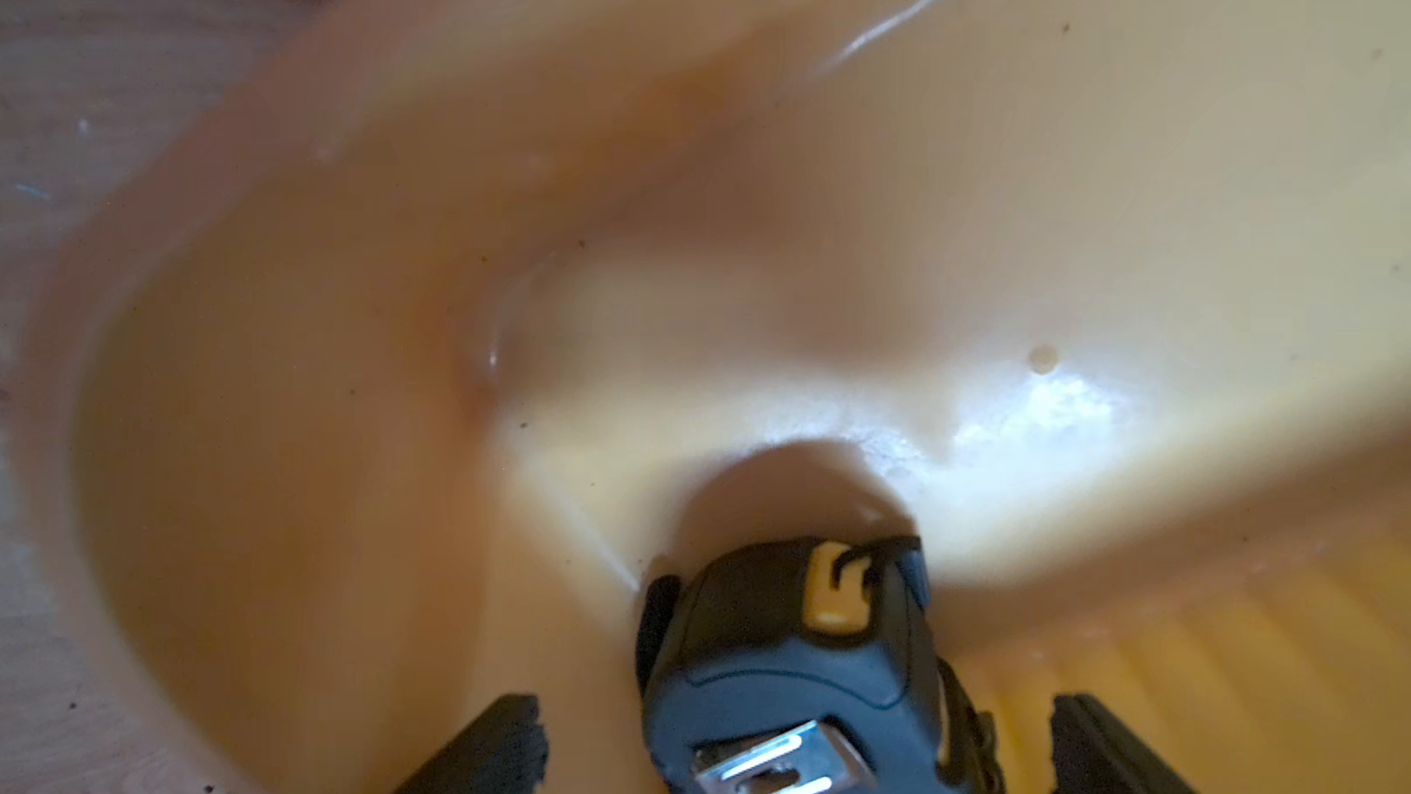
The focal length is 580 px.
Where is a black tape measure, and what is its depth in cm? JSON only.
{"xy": [786, 635], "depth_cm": 10.8}
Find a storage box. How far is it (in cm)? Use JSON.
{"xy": [1208, 250], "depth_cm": 10.7}
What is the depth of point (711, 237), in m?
0.111
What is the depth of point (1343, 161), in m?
0.100
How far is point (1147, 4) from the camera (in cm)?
9.2
